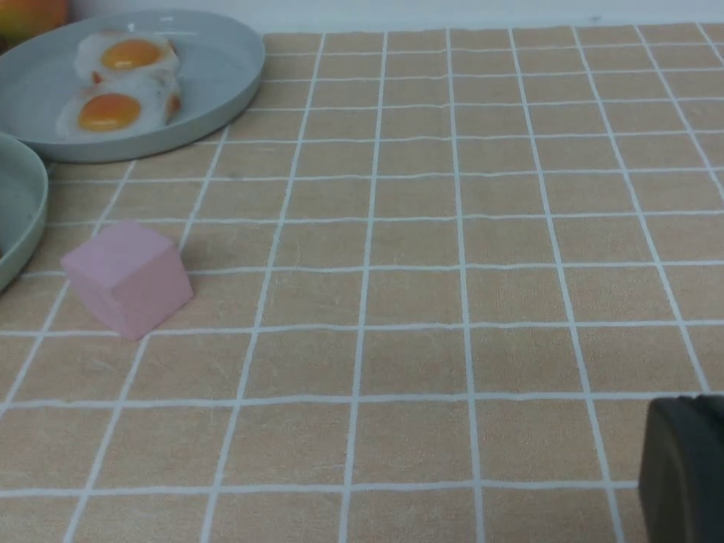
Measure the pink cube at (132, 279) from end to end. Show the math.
Actual size ≈ 4.7 cm
Endpoints: (100, 233), (162, 321)
Size in pixels = √((162 − 100)² + (321 − 233)²) = 108 px
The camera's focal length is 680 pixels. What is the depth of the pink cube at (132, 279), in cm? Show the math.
Depth = focal length × actual size ÷ size in pixels = 680 × 4.7 ÷ 108 = 29.6 cm
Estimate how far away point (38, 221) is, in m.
0.338
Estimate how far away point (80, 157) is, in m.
0.401
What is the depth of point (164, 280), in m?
0.303
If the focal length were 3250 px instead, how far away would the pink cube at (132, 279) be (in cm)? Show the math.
Depth = focal length × actual size ÷ size in pixels = 3250 × 4.7 ÷ 108 = 141.4 cm
